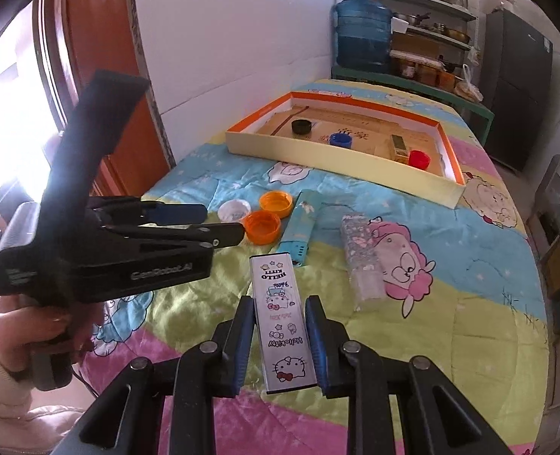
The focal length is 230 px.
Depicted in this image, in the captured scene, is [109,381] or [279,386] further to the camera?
[109,381]

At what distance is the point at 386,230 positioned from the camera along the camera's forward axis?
194 mm

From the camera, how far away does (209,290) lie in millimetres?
167

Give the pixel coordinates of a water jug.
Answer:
(361, 34)

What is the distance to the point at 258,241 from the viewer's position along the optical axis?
7.44 inches

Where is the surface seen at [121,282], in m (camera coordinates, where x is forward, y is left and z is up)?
(0.083, 0.070, -0.023)

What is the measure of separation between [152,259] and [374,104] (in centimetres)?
43.8

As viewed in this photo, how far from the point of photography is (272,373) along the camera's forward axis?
9.2 centimetres

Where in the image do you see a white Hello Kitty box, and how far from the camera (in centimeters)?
(282, 319), 11.1 centimeters

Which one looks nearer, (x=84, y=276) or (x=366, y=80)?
(x=84, y=276)

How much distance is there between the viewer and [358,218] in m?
0.184

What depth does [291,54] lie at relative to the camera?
0.520 metres

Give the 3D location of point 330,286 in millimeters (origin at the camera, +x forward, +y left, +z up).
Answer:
(163, -37, -43)

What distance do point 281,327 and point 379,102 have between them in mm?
582

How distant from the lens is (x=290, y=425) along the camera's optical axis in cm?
9.9

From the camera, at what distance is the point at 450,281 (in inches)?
6.06

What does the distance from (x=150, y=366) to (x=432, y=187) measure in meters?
0.275

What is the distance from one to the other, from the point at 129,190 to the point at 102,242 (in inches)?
8.63
